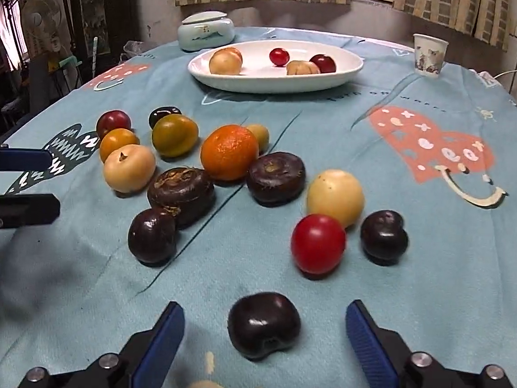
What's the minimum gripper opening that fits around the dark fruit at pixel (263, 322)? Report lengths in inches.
My estimate is 1.3in.
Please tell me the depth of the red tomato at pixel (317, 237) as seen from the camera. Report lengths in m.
I'd say 0.138m.
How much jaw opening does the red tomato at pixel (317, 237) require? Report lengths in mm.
About 28mm, judging by the image.
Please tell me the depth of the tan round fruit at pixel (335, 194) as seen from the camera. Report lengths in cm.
Estimated at 15.3cm.
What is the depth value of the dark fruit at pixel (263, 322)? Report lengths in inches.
Roughly 4.5in.
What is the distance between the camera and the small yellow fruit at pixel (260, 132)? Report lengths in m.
It's roughly 0.217m from the lens.
